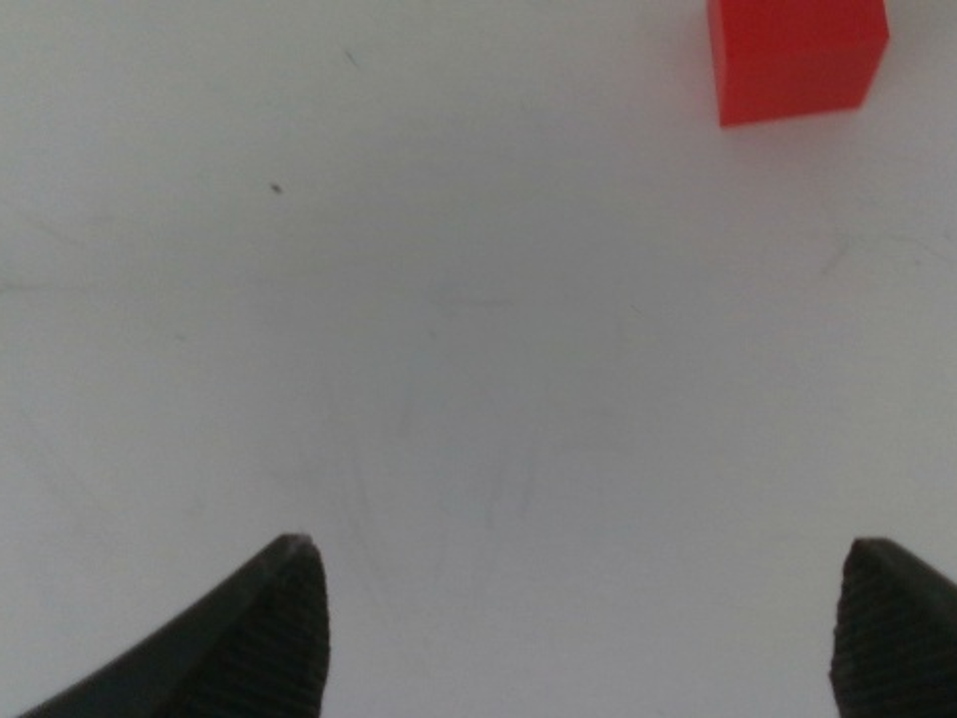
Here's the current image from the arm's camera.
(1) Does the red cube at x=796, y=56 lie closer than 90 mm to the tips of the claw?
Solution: No.
